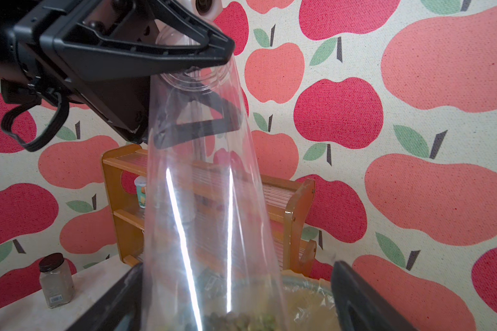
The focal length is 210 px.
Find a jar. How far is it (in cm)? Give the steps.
Pixel: (55, 274)
Edges: (49, 255), (63, 304)
Apparent size = √((63 − 49)² + (304 − 255)²) = 51 px
Physical size ≈ 11.2 cm
Distance from the camera = focal length × physical size / apparent size = 210 × 11.2 / 51 = 46.1 cm
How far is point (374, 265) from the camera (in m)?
0.450
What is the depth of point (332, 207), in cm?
49.5
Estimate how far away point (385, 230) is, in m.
0.425
